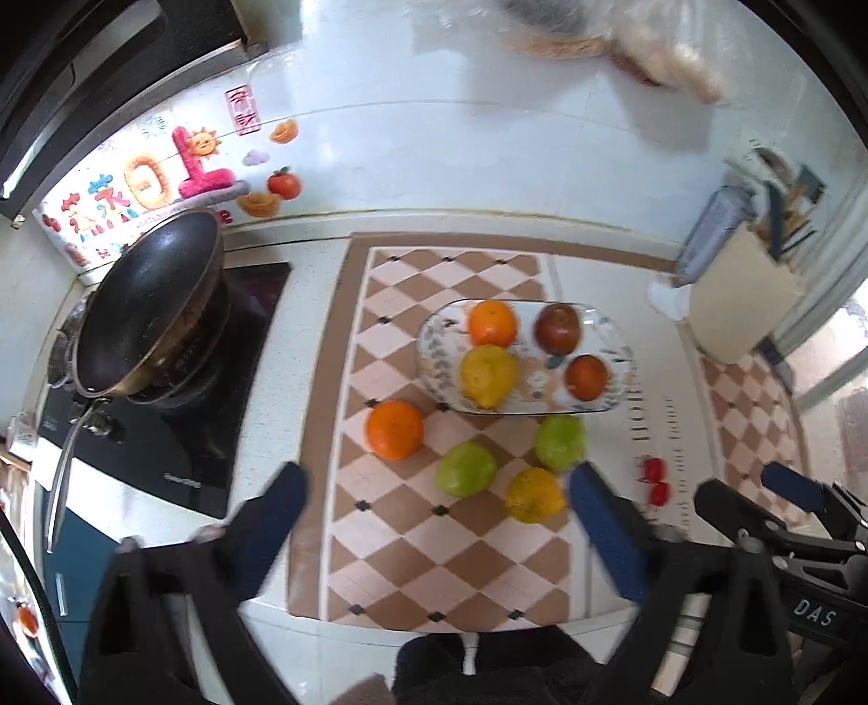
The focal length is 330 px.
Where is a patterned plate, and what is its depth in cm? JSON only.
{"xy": [444, 341], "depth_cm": 41.5}
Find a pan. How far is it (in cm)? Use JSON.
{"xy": [152, 324], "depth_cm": 38.1}
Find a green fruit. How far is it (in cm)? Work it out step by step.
Location: (468, 468)
Endpoints: (448, 494), (484, 447)
Apparent size = √((484 − 448)² + (494 − 447)²) = 59 px
Actual size ≈ 5.8 cm
Depth = focal length × actual size ÷ apparent size = 330 × 5.8 ÷ 59 = 32.4 cm
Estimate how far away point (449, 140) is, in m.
0.38
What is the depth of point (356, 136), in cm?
37.1
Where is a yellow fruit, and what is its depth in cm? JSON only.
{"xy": [535, 495], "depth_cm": 28.8}
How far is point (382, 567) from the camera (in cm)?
30.1
